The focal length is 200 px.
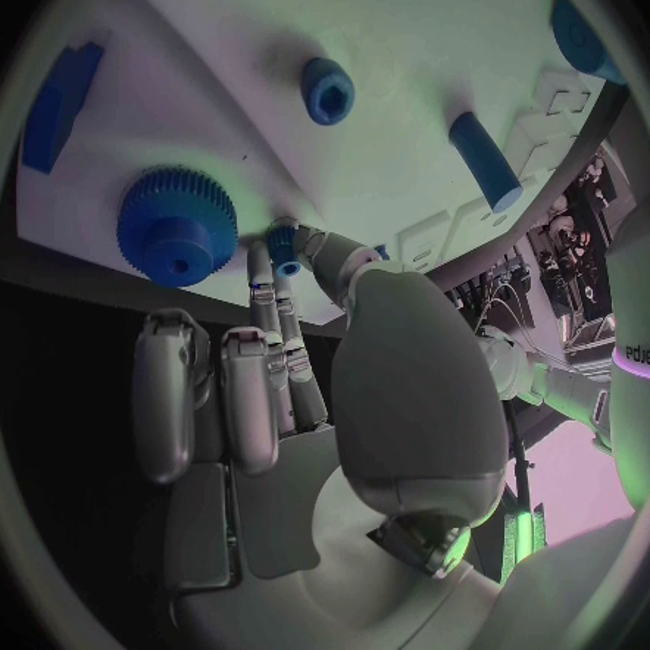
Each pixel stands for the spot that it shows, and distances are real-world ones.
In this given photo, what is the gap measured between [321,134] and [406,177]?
0.206ft

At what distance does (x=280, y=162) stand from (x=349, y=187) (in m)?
0.036

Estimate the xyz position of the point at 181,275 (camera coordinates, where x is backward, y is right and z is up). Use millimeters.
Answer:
(-85, -73, 19)

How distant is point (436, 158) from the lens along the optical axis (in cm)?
8.4

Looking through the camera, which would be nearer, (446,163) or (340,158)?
(340,158)

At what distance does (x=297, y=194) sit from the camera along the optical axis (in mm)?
96

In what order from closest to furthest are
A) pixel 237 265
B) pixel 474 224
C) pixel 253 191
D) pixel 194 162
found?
pixel 194 162, pixel 253 191, pixel 237 265, pixel 474 224

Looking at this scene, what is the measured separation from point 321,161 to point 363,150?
0.78 inches

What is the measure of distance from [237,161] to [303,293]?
0.486ft

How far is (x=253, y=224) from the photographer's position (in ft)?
0.337

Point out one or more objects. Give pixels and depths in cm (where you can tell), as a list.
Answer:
- blue gear (178,225): 6.6 cm
- board (427,52)

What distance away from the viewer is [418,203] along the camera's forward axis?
0.422 ft

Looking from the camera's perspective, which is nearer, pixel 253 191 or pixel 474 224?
pixel 253 191

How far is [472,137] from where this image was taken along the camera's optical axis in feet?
0.181

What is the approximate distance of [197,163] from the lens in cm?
6.0

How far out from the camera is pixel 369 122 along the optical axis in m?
0.060

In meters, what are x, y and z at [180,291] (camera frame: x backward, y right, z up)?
(-0.141, -0.123, 0.021)

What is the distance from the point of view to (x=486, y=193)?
6.0cm
